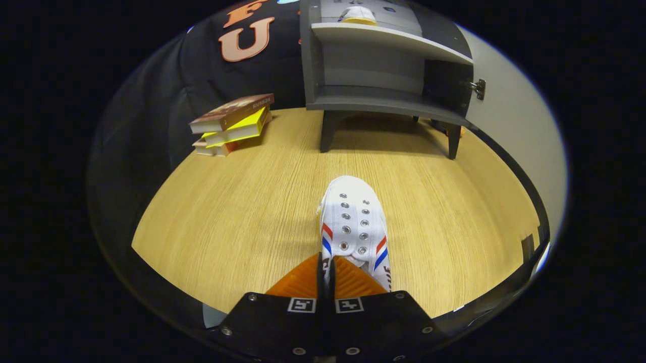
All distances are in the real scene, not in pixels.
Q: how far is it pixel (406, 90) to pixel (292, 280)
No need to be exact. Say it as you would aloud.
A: Twenty-four inches
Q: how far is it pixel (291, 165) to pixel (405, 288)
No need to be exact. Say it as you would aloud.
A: Eleven inches
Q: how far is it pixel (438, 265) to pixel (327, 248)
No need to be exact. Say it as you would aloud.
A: Six inches
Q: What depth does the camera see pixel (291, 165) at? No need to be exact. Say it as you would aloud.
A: Twelve inches
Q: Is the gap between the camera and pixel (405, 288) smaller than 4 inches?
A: No
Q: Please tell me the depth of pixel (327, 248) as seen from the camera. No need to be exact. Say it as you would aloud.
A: Five inches
